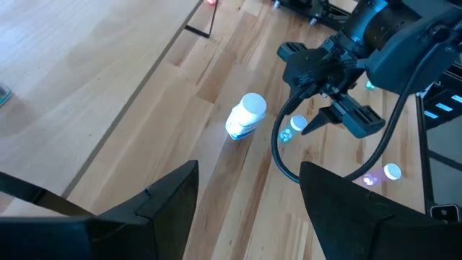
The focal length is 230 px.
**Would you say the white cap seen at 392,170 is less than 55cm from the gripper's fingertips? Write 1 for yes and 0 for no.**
1

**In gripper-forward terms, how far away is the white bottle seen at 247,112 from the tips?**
About 9in.

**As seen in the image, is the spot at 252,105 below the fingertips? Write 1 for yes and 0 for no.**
0.

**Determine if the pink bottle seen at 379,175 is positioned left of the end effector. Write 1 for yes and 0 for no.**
0

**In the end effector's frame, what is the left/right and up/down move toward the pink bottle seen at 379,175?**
Right 10in / down 6in.

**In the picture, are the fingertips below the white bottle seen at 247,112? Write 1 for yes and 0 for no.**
1.

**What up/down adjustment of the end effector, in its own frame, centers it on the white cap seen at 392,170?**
Down 5in.

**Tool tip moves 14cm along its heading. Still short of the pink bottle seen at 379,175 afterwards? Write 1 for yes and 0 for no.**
1

